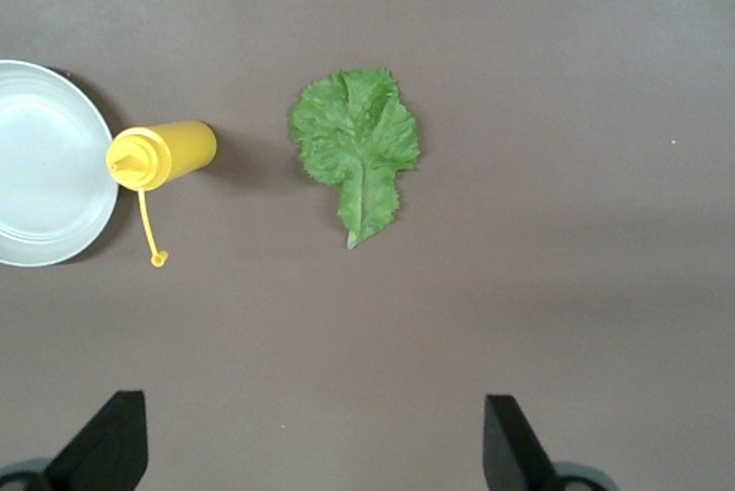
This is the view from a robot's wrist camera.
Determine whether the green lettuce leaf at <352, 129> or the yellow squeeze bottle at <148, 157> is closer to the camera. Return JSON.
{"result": "yellow squeeze bottle"}
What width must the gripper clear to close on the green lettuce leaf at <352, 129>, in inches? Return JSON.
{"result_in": 4.2}
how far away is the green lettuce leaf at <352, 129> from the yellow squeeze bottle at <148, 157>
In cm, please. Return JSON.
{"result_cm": 19.5}
